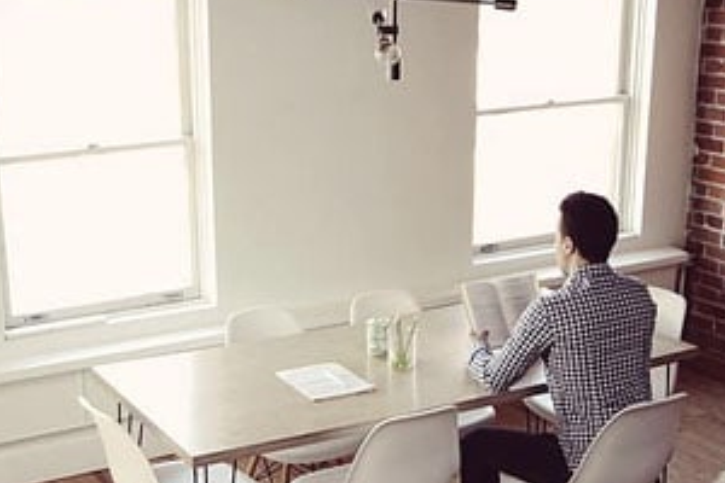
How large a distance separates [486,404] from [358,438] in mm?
547

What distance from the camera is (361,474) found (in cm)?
370

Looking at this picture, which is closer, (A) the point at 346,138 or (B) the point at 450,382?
(B) the point at 450,382

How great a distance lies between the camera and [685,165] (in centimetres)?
669

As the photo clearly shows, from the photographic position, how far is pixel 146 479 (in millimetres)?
3651

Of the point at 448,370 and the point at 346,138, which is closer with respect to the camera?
the point at 448,370

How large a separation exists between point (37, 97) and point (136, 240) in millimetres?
719

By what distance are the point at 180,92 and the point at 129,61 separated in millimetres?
250

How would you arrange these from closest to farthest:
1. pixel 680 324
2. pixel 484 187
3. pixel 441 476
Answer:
pixel 441 476
pixel 680 324
pixel 484 187

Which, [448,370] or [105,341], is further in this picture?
[105,341]

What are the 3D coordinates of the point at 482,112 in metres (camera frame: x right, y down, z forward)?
(0.56, -0.60, 6.04)

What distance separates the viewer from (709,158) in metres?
6.61

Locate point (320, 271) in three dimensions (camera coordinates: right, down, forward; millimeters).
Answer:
(-187, 134, 5654)

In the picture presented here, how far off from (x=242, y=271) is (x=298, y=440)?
1815 millimetres

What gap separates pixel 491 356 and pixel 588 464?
497 millimetres

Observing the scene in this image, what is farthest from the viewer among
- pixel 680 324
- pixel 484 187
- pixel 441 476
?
pixel 484 187

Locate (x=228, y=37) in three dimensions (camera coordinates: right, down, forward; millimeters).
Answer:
(-540, -818, 5193)

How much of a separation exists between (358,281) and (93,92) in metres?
1.46

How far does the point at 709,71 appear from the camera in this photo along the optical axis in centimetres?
653

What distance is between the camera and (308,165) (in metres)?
5.50

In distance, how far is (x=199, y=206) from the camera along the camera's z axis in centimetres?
539

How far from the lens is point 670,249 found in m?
6.72

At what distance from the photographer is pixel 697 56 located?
21.5 feet
